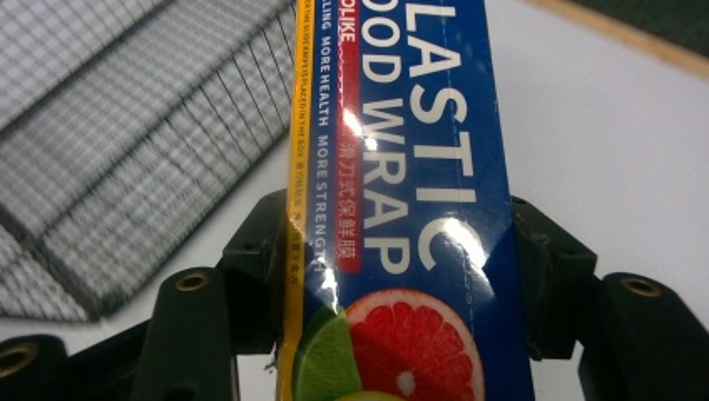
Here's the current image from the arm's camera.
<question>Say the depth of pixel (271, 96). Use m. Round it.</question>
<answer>0.31</answer>
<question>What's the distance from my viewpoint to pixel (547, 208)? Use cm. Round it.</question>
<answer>27</answer>
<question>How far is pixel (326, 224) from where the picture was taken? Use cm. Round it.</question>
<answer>8</answer>
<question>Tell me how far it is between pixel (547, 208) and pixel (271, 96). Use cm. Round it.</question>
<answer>24</answer>
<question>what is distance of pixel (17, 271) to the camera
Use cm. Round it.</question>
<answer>26</answer>
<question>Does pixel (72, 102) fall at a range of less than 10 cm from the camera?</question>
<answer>No</answer>
